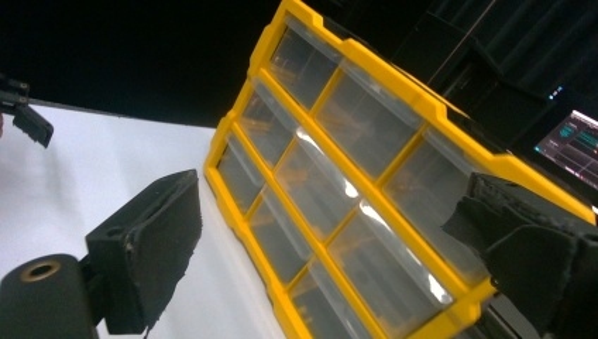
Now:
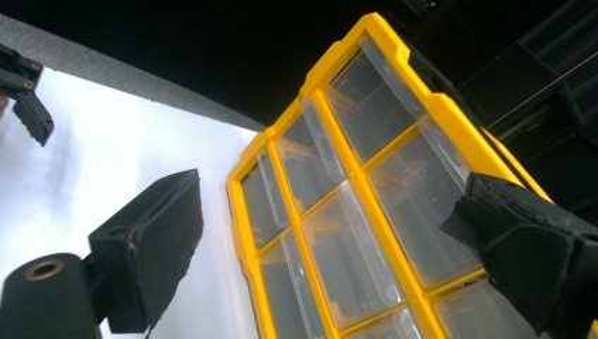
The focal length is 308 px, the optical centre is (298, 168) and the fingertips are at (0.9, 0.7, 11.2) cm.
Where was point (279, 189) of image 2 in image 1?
[250, 157]
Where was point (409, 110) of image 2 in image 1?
[331, 58]
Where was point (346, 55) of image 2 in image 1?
[277, 34]
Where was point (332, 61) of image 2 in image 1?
[267, 42]
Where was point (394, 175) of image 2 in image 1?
[339, 118]
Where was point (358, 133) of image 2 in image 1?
[301, 92]
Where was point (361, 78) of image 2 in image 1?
[295, 52]
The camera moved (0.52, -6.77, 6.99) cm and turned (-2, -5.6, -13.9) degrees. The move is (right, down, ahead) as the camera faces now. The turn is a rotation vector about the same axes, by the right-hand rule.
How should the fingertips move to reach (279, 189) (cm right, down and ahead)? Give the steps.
In image 1: (250, 157)
Lens distortion: small
Without the rotation = (250, 157) rotated by (2, 5.6, 13.9) degrees = (285, 139)
Parallax in y = 139 − 189 = -50 px
Pixels from centre = 139 − 168 = -29 px
Depth = (focal length × move down − pixels from centre × move ahead) ÷ parallax = (308 × (-6.77) − (-29) × 6.99) ÷ (-50) = (-2085.16 − (-202.71)) ÷ (-50) = -1882.45 ÷ (-50) = 37.6 cm
Right of the camera = (x − centre x) × depth ÷ focal length = (279 − 298) × 37.6 ÷ 308 = -2.3 cm
Down from the camera = (y − centre y) × depth ÷ focal length = (189 − 168) × 37.6 ÷ 308 = 2.6 cm
From the fingertips = (right, down, depth) − fingertips = (-2.3, 2.6, 37.6) − (0.9, 0.7, 11.2) = (-3.2, 1.9, 26.4) cm
Would the fingertips close on that exact spot? no
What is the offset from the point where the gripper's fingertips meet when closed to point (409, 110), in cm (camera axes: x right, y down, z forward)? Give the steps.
In image 1: (331, 58)
Lens distortion: small
Without the rotation = (331, 58) rotated by (2, 5.6, 13.9) degrees = (390, 59)
Parallax in y = 59 − 110 = -51 px
Pixels from centre = 59 − 168 = -109 px
Depth = (focal length × move down − pixels from centre × move ahead) ÷ parallax = (308 × (-6.77) − (-109) × 6.99) ÷ (-51) = (-2085.16 − (-761.91)) ÷ (-51) = -1323.25 ÷ (-51) = 25.9 cm
Right of the camera = (x − centre x) × depth ÷ focal length = (409 − 298) × 25.9 ÷ 308 = 9.3 cm
Down from the camera = (y − centre y) × depth ÷ focal length = (110 − 168) × 25.9 ÷ 308 = -4.9 cm
From the fingertips = (right, down, depth) − fingertips = (9.3, -4.9, 25.9) − (0.9, 0.7, 11.2) = (8.4, -5.6, 14.7) cm
Would the fingertips close on that exact spot? no
